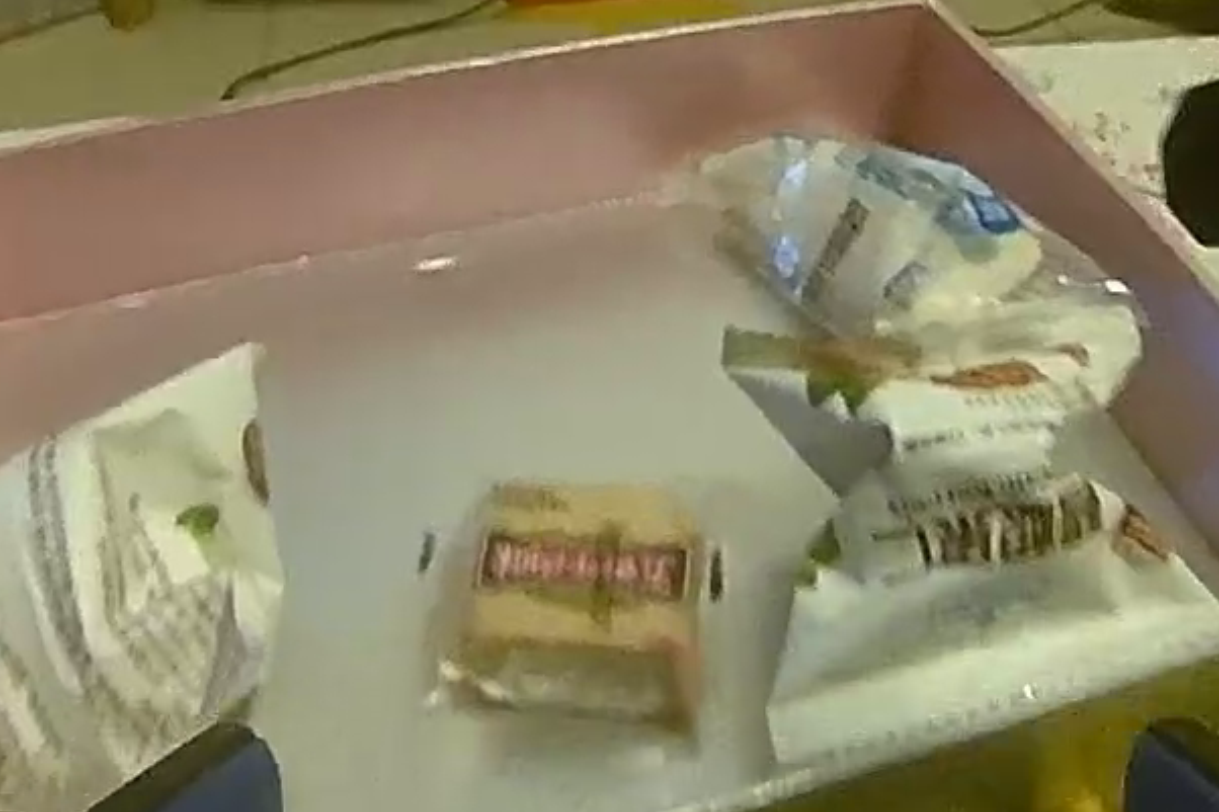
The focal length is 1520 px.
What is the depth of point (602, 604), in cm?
24.8
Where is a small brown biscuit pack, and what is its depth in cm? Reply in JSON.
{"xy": [586, 614], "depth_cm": 24.6}
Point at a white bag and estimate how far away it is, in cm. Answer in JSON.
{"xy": [120, 584], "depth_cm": 21.6}
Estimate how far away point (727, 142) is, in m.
0.373
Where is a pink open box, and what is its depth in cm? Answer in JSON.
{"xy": [383, 179], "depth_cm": 34.3}
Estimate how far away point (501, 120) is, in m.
0.347
